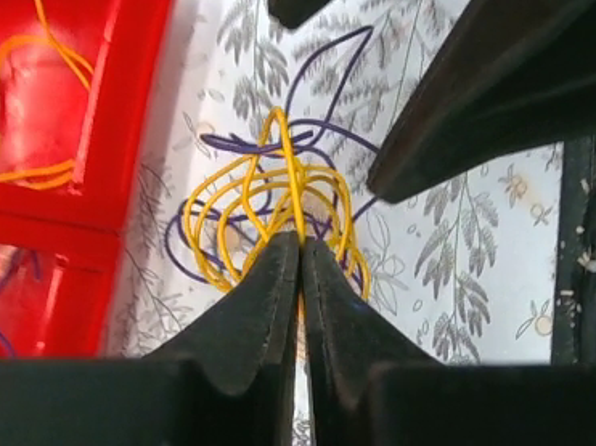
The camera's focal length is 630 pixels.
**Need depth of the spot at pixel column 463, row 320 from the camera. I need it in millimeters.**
287 mm.

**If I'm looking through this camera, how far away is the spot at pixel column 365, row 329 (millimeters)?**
91 mm.

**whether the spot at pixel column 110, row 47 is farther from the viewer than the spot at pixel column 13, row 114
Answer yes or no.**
No.

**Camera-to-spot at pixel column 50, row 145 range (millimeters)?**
289 mm.

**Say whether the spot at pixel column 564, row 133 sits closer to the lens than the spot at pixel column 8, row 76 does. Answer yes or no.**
Yes.

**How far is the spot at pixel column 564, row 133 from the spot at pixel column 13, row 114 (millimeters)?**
246 mm.

